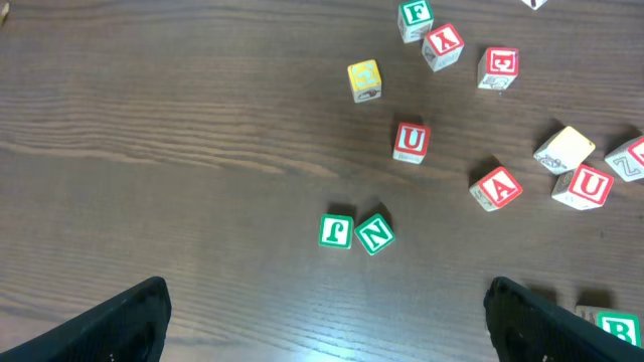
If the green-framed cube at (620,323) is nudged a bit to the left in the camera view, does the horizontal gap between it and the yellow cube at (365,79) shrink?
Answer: yes
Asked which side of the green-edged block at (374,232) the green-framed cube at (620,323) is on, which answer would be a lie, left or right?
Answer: left
